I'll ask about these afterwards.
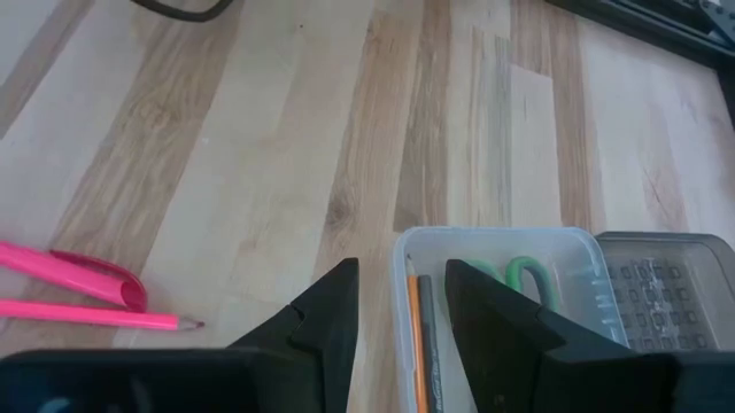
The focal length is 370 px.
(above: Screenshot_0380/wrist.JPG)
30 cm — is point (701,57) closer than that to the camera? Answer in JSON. {"value": false}
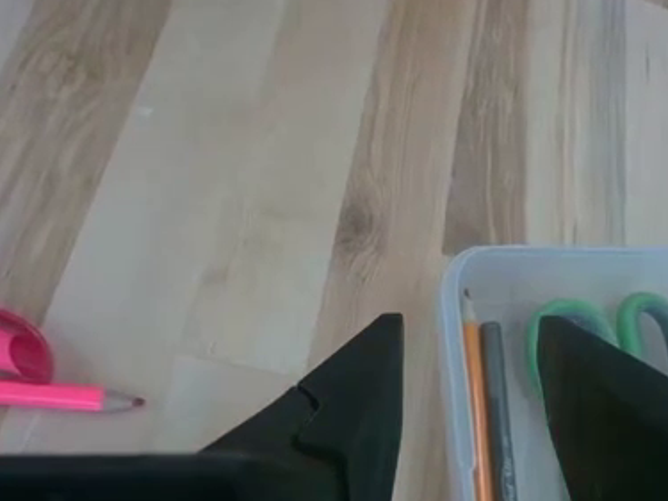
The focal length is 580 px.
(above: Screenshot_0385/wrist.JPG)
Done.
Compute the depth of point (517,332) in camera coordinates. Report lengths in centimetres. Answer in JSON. {"value_cm": 22.3}
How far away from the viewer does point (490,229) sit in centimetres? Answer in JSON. {"value_cm": 24.2}
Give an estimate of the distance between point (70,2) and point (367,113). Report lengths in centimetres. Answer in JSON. {"value_cm": 12.6}
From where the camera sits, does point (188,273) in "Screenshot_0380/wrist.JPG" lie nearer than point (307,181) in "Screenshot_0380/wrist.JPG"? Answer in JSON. {"value": true}
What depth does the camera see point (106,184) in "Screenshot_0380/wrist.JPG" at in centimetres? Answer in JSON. {"value_cm": 20.3}
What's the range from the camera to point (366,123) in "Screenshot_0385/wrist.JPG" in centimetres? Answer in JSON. {"value_cm": 24.9}
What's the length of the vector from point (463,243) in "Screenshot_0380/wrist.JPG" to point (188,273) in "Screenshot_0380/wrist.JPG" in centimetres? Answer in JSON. {"value_cm": 15.5}
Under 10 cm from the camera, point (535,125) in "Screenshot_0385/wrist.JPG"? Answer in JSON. {"value": false}
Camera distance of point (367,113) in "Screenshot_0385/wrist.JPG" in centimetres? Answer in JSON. {"value_cm": 25.1}
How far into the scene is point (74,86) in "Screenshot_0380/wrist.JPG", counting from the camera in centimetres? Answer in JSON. {"value_cm": 21.8}
